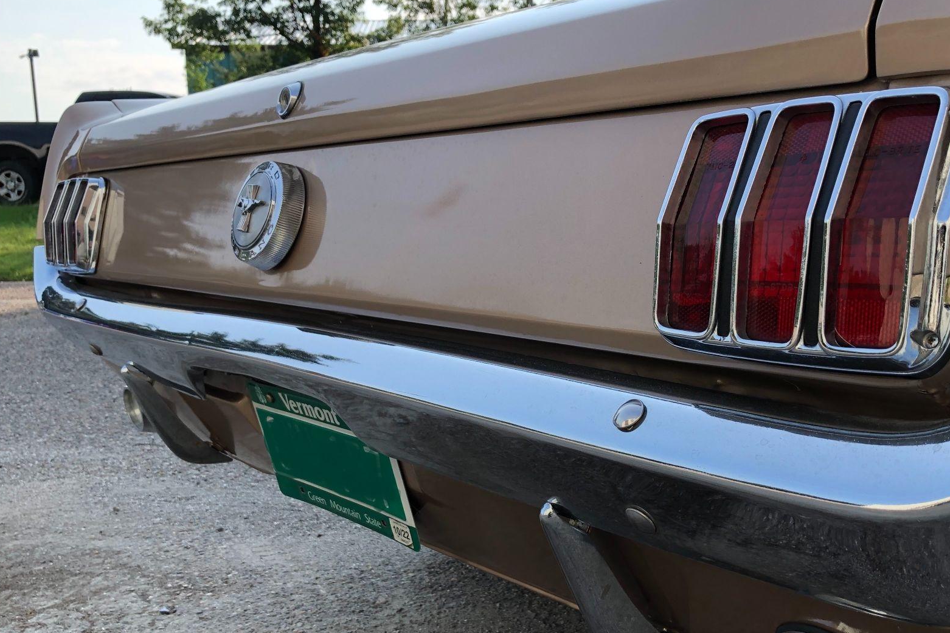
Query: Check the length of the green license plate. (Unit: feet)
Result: 0.9 ft
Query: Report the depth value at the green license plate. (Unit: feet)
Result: 6.0 ft
